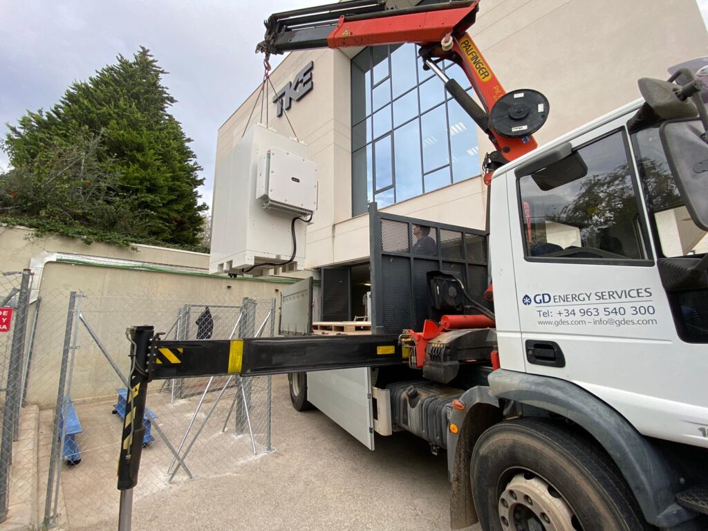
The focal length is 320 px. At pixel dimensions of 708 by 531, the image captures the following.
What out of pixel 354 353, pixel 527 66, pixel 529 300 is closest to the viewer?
pixel 529 300

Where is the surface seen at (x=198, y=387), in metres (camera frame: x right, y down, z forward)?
(-3.20, 2.51, 6.55)

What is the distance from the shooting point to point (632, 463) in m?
1.29

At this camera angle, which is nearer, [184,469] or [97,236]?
[184,469]

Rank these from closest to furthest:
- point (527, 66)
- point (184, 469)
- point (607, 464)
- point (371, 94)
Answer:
point (607, 464)
point (184, 469)
point (527, 66)
point (371, 94)

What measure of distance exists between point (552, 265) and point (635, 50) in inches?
244

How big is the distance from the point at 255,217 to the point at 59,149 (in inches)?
400

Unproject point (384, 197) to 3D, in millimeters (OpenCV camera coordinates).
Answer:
(929, -2104, 9820)

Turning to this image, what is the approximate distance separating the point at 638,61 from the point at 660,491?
678cm

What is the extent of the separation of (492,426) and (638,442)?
73 cm

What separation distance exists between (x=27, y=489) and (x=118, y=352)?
14.1 feet

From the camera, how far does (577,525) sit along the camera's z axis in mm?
1470

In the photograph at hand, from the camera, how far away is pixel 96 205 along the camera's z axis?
886cm

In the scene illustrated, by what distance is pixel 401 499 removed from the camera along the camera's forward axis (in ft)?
9.67

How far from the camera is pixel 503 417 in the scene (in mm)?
2066

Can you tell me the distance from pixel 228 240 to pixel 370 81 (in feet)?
33.2

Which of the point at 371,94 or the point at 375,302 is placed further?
the point at 371,94

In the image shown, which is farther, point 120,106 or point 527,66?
point 120,106

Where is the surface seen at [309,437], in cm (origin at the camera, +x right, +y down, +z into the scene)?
(-62, 238, 441)

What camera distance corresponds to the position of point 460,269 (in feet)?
12.8

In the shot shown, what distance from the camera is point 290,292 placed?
680cm

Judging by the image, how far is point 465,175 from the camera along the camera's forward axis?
751 centimetres

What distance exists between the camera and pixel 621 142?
150cm
